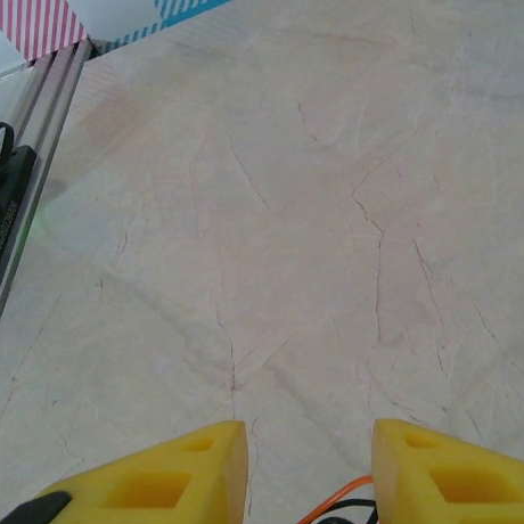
Input: Going by the picture, should the aluminium rail located at (x=41, y=156) be shifted right or left to make it less off-centre?
(1) right (2) left
Output: 1
Input: After a vertical flip of this frame, where would the aluminium rail located at (x=41, y=156) appear: left or right?
(1) right (2) left
Output: 2
